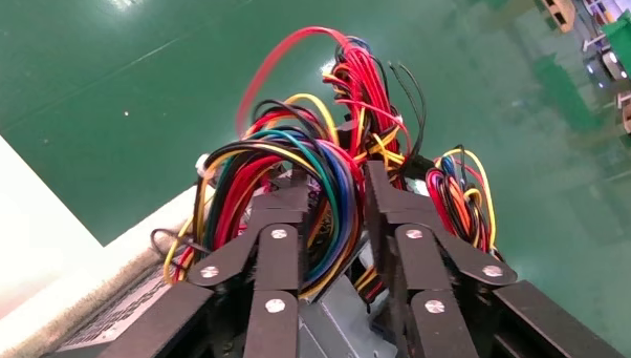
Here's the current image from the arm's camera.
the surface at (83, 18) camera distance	1.29 m.
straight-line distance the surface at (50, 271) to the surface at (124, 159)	0.80 m.
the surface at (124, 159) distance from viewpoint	1.24 m.
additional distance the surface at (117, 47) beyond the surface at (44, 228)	0.83 m.
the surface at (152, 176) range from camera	1.27 m.
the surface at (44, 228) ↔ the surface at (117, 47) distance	0.99 m.
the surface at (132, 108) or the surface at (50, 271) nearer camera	The surface at (50, 271).
